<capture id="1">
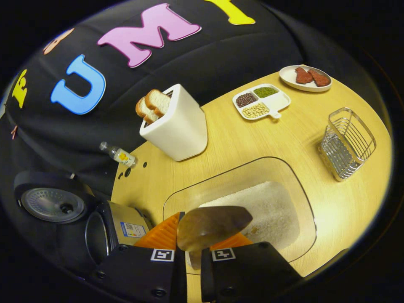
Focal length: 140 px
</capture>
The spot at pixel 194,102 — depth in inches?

Around 17in

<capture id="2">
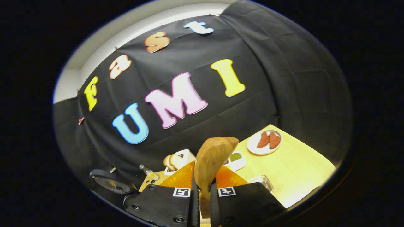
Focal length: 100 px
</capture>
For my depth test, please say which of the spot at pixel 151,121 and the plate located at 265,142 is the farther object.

The spot at pixel 151,121

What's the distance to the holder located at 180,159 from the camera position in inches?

Around 19in

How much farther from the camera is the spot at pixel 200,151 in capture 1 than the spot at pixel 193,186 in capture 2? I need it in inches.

12in

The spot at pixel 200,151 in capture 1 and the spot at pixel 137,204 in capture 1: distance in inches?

Around 13in

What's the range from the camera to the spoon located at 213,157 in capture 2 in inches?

Around 3in

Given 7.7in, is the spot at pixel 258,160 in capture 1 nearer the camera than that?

No

